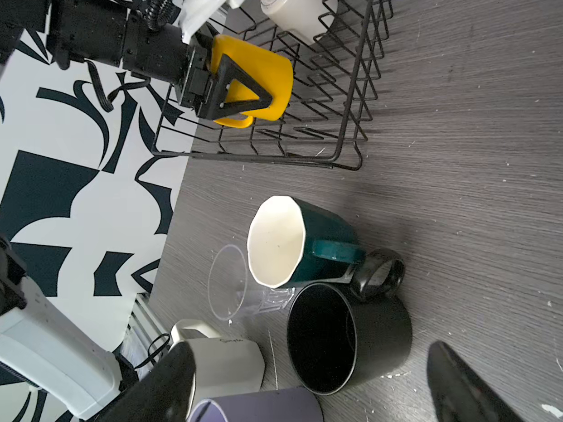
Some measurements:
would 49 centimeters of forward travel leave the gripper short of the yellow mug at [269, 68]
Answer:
nope
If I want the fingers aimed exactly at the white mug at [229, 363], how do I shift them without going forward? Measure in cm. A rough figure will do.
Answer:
left 11 centimeters; down 26 centimeters
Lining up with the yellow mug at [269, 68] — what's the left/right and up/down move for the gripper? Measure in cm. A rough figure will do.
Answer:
left 6 centimeters; up 4 centimeters
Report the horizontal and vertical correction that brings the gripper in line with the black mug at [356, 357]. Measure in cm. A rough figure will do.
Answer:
right 3 centimeters; down 13 centimeters
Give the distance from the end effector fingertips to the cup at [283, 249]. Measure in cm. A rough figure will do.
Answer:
25 centimeters
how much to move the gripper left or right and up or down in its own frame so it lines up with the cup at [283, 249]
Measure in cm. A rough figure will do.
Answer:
left 4 centimeters; down 13 centimeters
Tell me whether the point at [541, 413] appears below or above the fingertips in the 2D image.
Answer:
below
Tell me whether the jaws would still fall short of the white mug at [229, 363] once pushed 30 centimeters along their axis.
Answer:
nope
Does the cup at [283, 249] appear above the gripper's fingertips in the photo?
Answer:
yep
